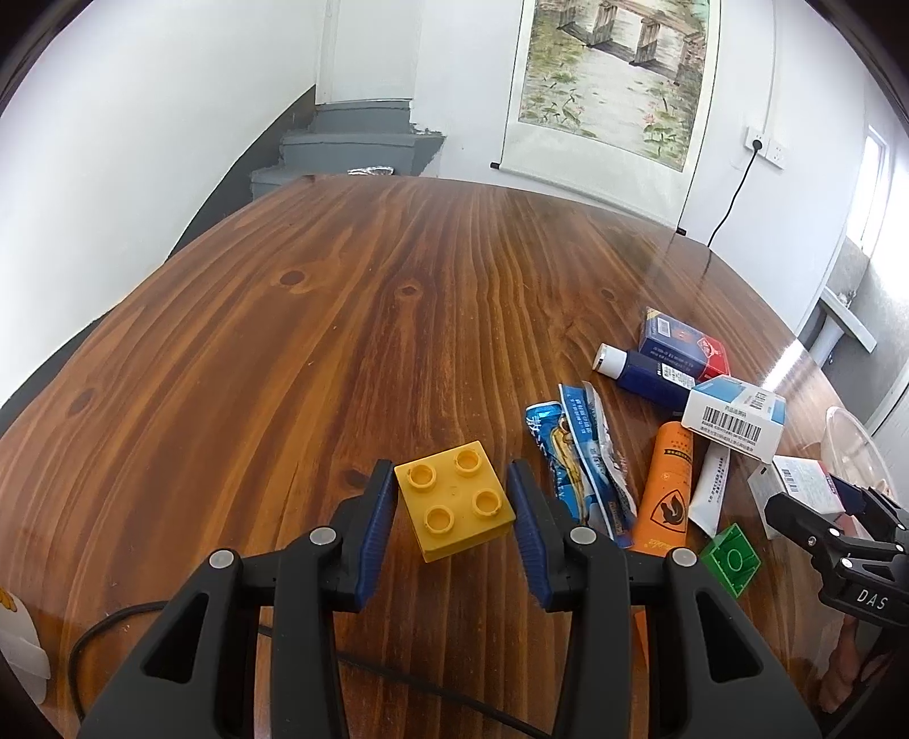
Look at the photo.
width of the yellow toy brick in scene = 3 centimetres
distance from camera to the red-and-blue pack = 24 centimetres
